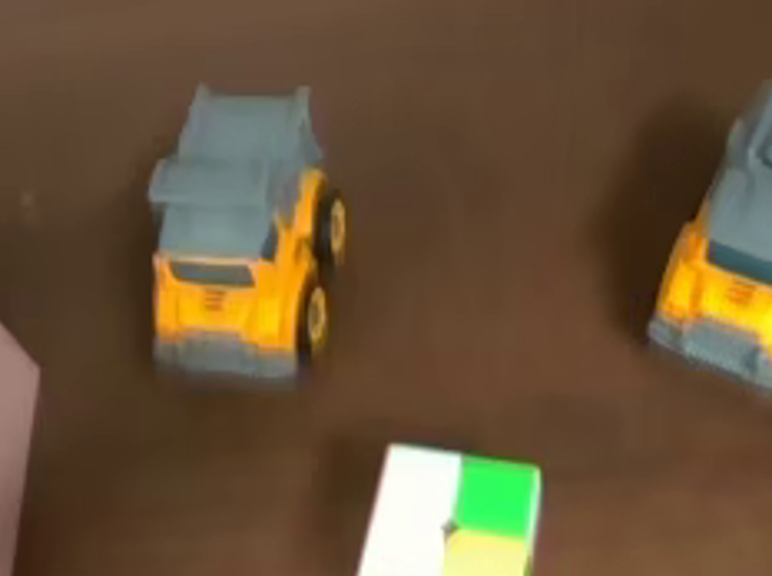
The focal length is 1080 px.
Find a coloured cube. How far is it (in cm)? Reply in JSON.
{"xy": [458, 501], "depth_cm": 33.8}
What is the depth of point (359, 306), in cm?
44.2
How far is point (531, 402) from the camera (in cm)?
40.8
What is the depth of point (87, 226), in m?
0.482
